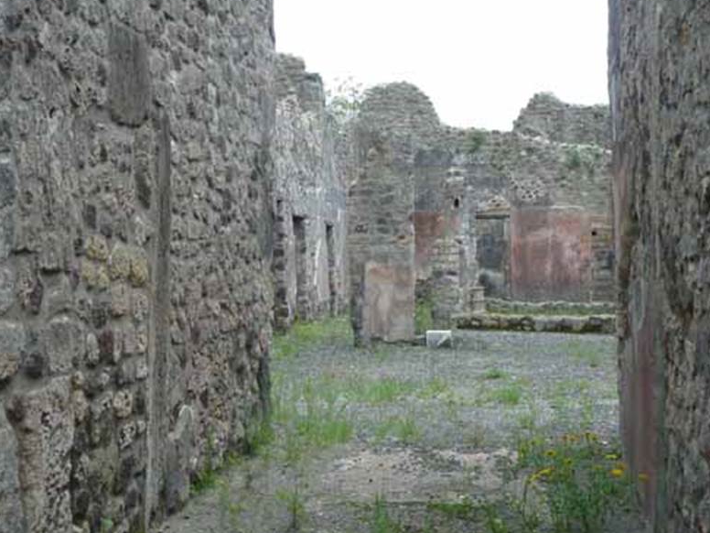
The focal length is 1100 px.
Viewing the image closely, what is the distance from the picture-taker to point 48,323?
149 inches

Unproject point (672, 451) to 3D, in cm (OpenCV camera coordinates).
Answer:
(117, 68, 407)

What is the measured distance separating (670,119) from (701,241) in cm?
78

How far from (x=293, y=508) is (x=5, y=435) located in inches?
79.8

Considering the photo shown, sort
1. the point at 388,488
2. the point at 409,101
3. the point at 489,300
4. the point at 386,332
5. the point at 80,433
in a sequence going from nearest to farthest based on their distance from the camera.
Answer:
the point at 80,433, the point at 388,488, the point at 386,332, the point at 489,300, the point at 409,101

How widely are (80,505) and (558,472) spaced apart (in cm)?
267

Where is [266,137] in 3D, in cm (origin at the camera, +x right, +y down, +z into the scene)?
(-55, -81, 689)

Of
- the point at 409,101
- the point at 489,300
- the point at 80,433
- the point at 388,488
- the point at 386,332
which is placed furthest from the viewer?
the point at 409,101

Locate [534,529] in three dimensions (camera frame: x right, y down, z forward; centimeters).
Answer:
(77, 113, 478)

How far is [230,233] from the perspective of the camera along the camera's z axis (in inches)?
243

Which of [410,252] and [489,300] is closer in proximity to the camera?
[410,252]

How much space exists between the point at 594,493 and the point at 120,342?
2.20 m

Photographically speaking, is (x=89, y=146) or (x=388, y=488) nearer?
(x=89, y=146)

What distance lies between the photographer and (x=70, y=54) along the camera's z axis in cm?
402

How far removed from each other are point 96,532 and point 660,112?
8.87ft

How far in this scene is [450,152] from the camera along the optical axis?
841 inches

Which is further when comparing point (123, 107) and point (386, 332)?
point (386, 332)

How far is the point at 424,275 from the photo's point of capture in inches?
803

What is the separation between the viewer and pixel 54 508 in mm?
3764

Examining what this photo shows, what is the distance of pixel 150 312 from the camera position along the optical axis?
16.1 feet

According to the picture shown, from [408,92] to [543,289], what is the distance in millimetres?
7332

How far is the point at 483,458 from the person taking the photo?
6.55 metres

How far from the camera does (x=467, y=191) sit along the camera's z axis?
60.4 ft
